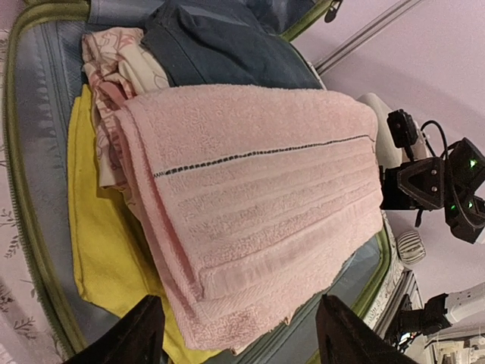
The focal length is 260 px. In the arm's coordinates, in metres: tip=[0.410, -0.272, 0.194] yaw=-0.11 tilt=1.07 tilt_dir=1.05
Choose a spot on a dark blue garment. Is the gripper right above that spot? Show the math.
Dark blue garment: at (220, 49)
Going straight down, the gripper lands at: (199, 307)
Offset right in the image ≈ 0.001 m
Offset up in the image ≈ 0.204 m
Image right, in the arm's axes = (cos(yaw), sin(yaw)) = (cos(-0.11), sin(-0.11)) = (0.994, -0.110)
Image up, in the arm's axes = (-sin(yaw), cos(yaw)) = (0.110, 0.994)
Move = offset right * image right + offset up * image up = 0.001 * (0.994, -0.110) + 0.204 * (0.110, 0.994) = (0.023, 0.203) m
New position = tip + move = (0.410, -0.272) + (0.023, 0.203) = (0.433, -0.069) m
Distance to move = sqrt(0.023^2 + 0.203^2) = 0.204 m
Lined up (within 0.02 m)? 0.204 >= 0.02, so no
